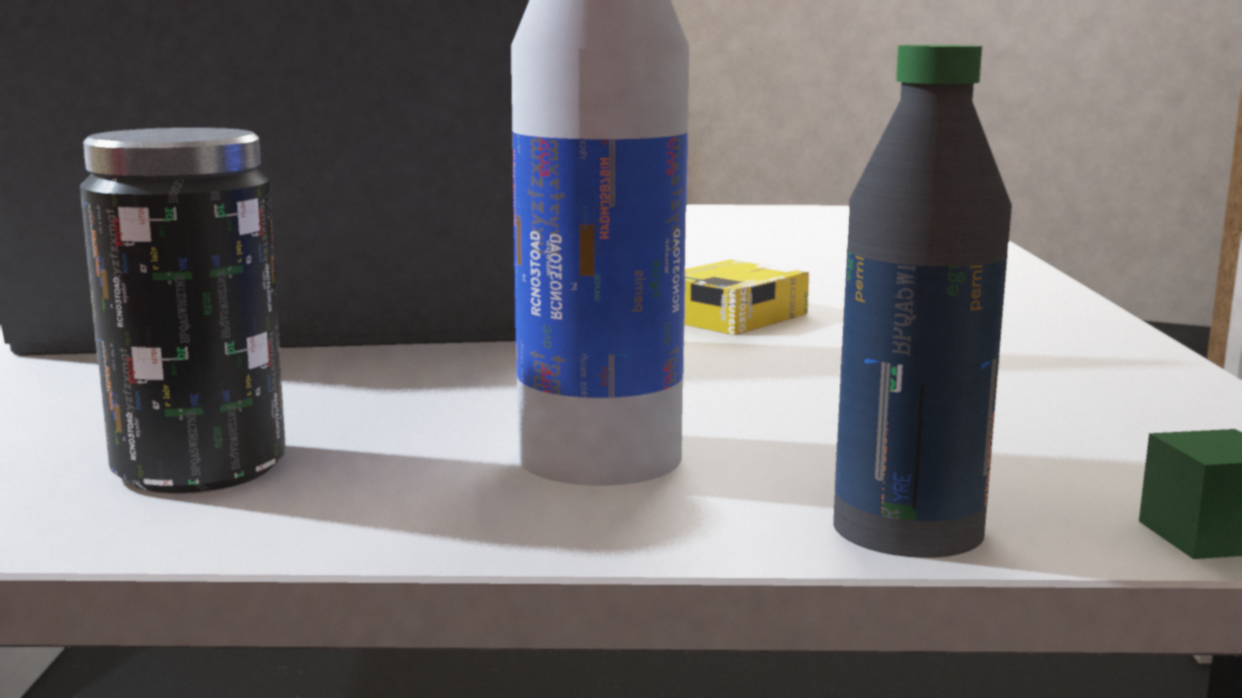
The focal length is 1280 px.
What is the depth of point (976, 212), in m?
0.46
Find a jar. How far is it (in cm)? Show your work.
Location: (183, 306)
Edges: (93, 316), (276, 303)
Span in the image = sqrt((276 - 93)**2 + (316 - 303)**2) = 183 px
Real span ~ 7.4 cm
Distance from the camera = focal length * real span / span in the image = 1280 * 7.4 / 183 = 51.8 cm
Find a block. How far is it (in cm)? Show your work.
Location: (1194, 491)
Edges: (1190, 430), (1190, 556)
Span in the image = 556 - 430 = 126 px
Real span ~ 5.1 cm
Distance from the camera = focal length * real span / span in the image = 1280 * 5.1 / 126 = 51.8 cm
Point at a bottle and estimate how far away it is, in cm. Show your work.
Location: (923, 319)
Edges: (905, 556), (941, 45)
Span in the image = sqrt((941 - 905)**2 + (556 - 45)**2) = 512 px
Real span ~ 19.0 cm
Distance from the camera = focal length * real span / span in the image = 1280 * 19.0 / 512 = 47.5 cm
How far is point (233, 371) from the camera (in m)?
0.54
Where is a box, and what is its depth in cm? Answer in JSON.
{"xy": [743, 296], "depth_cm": 82.1}
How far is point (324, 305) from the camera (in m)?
0.78
